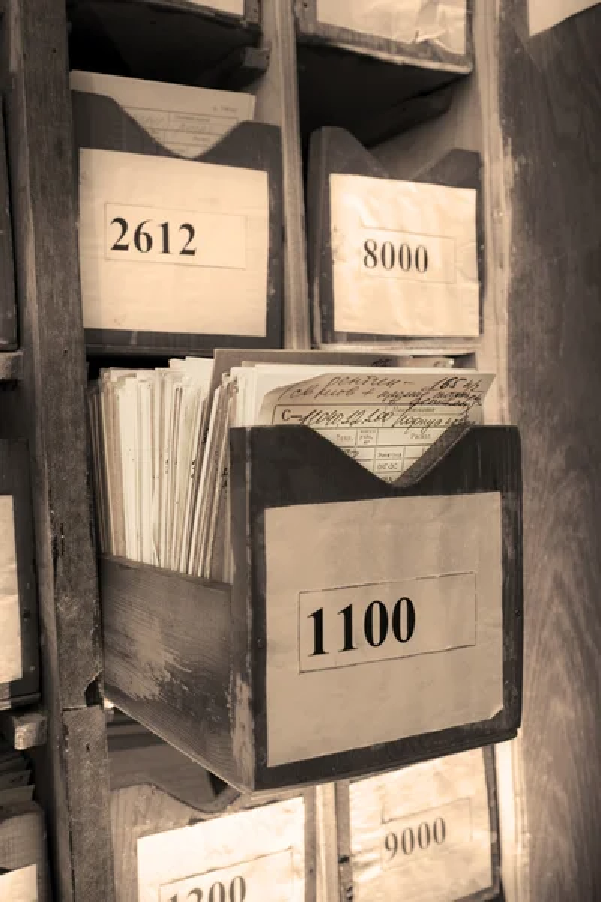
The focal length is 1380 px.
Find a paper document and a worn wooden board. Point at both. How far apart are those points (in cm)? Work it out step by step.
Paper document: at (379, 412), depth ≈ 84.3 cm
Worn wooden board: at (350, 481), depth ≈ 83.3 cm
Gap in the image plane ≈ 4.5 cm
Depth gap = 84.3 − 83.3 = 1.0 cm
Distance = √(gap in the image plane² + depth gap²) = √(4.5² + 1.0²) = 4.6 cm
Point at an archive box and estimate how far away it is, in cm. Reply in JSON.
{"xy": [332, 615], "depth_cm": 83.0}
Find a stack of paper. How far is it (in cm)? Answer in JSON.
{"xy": [196, 429], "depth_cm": 88.4}
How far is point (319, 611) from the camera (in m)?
0.823
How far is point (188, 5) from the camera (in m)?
1.066
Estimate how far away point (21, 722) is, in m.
0.998
